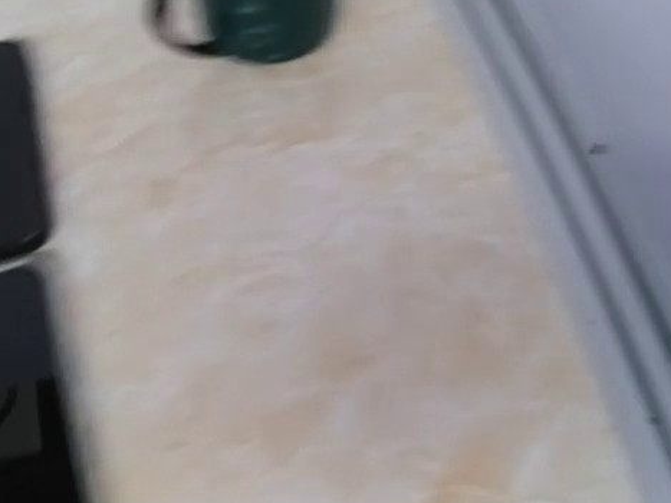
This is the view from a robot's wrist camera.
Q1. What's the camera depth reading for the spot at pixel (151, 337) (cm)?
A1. 32.5

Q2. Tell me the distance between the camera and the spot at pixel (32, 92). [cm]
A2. 38.6

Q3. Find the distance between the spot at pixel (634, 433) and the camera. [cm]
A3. 30.2

